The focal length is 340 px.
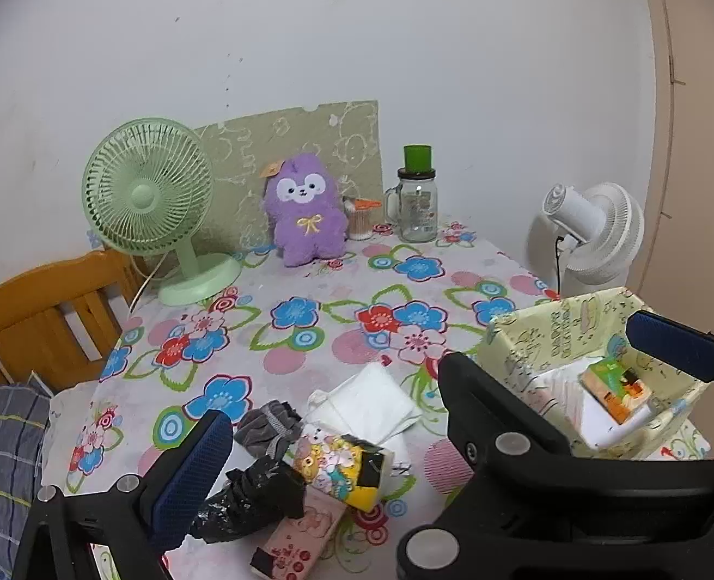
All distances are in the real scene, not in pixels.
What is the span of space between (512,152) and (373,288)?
0.563 metres

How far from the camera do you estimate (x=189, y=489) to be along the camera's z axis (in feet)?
0.247

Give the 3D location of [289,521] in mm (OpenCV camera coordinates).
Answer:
(-54, 176, 210)

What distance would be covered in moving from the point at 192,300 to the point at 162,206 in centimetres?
18.5

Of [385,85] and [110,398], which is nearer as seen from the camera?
[110,398]

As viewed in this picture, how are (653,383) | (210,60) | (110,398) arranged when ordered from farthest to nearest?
(210,60) > (110,398) > (653,383)

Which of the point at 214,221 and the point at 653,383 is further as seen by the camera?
the point at 214,221

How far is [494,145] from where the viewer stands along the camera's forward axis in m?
0.728

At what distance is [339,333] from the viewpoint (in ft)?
1.397

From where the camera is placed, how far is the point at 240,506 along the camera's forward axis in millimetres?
205

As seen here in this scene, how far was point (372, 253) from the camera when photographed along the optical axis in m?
0.619

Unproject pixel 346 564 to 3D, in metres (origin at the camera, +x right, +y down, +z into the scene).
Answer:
(-0.010, 0.199, 0.185)

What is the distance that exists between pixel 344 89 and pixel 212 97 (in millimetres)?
264

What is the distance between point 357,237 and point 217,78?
443mm

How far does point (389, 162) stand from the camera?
696mm

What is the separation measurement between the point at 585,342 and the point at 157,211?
570 mm

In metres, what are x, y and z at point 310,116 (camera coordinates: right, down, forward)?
(-0.095, -0.352, 0.611)

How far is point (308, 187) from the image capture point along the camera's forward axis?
1.953 ft

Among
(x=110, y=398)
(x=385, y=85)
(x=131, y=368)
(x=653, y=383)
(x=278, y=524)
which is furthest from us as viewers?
(x=385, y=85)

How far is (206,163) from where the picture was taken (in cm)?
43.2

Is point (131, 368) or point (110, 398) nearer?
point (110, 398)

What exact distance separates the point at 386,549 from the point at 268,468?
4.27 inches

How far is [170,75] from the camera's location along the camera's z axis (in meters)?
0.484
